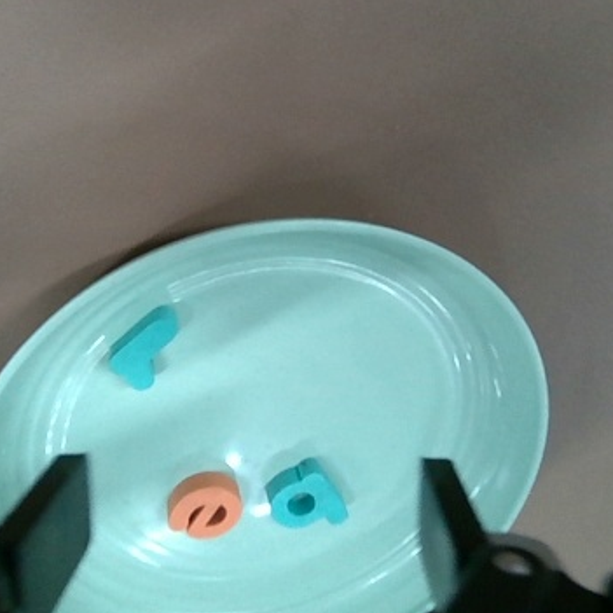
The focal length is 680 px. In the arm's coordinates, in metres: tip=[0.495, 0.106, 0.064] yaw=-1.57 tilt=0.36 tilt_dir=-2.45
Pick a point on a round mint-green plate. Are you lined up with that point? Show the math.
Round mint-green plate: pixel (348, 346)
Going straight down, the gripper lands at: (222, 344)
Offset right in the image: about 0.043 m
Offset up in the image: about -0.008 m
Image right, in the arm's axes = (cos(yaw), sin(yaw)) = (cos(-1.57), sin(-1.57)) = (0.001, -1.000)
Image up, in the arm's axes = (-sin(yaw), cos(yaw)) = (1.000, 0.001)
Move = offset right * image right + offset up * image up = 0.043 * (0.001, -1.000) + (-0.008) * (1.000, 0.001) = (-0.008, -0.043) m
Target = tip + move = (0.495, 0.106) + (-0.008, -0.043) = (0.487, 0.063) m
Length of the move = sqrt((-0.008)^2 + (-0.043)^2) = 0.044 m
Lined up (within 0.02 m)? 0.044 >= 0.02, so no
